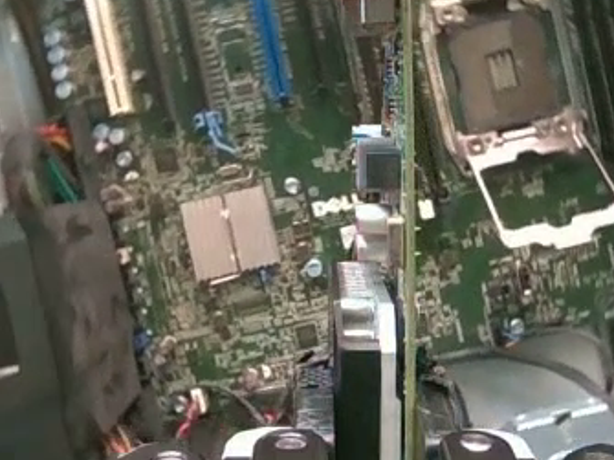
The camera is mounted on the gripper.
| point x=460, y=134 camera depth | 37.3 centimetres |
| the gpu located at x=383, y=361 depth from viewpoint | 12.7 centimetres |
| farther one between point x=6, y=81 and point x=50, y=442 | Point x=6, y=81 |
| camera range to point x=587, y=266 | 38.2 centimetres |
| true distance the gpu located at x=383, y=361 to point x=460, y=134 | 26.4 centimetres |
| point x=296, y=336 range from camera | 38.8 centimetres |
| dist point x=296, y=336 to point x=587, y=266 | 16.0 centimetres |
